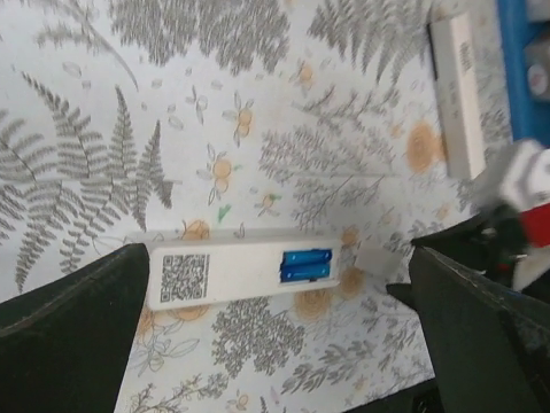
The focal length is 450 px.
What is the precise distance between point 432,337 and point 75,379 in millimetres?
95

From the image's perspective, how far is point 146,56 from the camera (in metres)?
0.242

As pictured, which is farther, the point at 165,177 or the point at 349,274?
the point at 349,274

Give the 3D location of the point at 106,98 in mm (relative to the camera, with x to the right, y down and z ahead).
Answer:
(-86, -56, 232)

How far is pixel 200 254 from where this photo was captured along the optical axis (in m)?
0.253

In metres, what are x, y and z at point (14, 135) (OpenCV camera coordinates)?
(-0.120, -0.033, 0.208)

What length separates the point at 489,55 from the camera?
469 mm

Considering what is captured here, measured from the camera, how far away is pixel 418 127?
404mm

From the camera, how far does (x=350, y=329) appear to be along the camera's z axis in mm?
378

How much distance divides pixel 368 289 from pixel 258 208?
14.2cm

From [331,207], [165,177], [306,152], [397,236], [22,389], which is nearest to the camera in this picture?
[22,389]

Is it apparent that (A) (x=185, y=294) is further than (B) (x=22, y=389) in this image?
Yes

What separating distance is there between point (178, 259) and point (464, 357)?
16.9 centimetres

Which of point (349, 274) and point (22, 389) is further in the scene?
point (349, 274)

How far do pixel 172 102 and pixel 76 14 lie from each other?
6.4cm

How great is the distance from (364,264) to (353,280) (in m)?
0.018

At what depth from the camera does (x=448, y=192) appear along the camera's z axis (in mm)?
449

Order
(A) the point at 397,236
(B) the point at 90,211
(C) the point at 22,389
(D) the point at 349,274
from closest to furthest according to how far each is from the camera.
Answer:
(C) the point at 22,389, (B) the point at 90,211, (D) the point at 349,274, (A) the point at 397,236

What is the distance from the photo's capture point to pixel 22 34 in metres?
0.205

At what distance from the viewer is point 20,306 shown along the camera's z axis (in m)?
0.093

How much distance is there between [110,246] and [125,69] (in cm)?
9.4

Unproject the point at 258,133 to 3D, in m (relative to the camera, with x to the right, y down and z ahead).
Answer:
(-0.010, -0.047, 0.294)

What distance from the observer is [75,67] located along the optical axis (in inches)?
8.69
